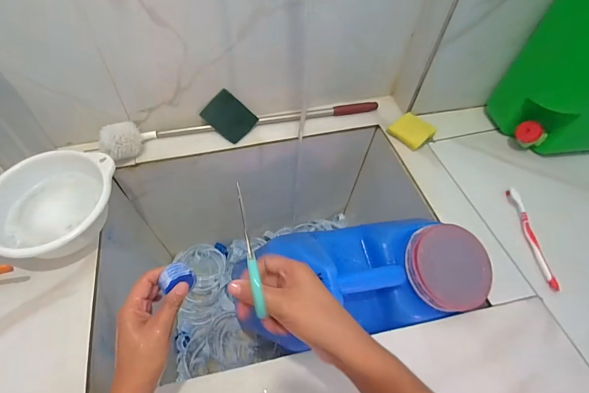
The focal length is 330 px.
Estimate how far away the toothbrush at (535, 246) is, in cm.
55.0
